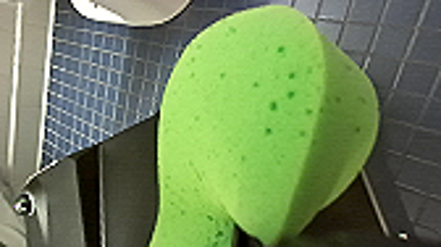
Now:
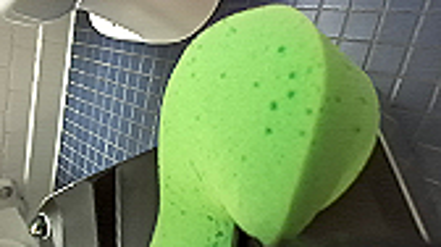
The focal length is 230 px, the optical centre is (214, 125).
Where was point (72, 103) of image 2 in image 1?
[54, 88]
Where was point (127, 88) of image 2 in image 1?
[111, 71]
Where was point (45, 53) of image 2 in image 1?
[25, 36]
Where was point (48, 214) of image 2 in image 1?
[32, 192]
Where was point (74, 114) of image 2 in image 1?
[57, 98]
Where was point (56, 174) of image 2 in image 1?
[42, 160]
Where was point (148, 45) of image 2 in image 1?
[129, 27]
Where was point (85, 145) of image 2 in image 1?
[70, 130]
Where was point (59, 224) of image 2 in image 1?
[43, 201]
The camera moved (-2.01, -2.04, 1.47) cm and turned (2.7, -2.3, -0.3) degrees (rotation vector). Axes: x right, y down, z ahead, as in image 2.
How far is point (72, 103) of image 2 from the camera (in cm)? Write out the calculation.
Same point in image 1: (54, 88)
Lens distortion: small
Without the rotation = (54, 88) rotated by (-2.7, 2.3, 0.3) degrees = (68, 99)
Parallax in x = 68 − 72 = -4 px, too small to triangulate
Depth ≈ 92.1 cm
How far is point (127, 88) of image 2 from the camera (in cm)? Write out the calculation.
Same point in image 1: (111, 71)
Lens distortion: small
Without the rotation = (111, 71) rotated by (-2.7, 2.3, 0.3) degrees = (123, 83)
Parallax in y = 83 − 88 = -5 px, too small to triangulate
Depth ≈ 74.7 cm
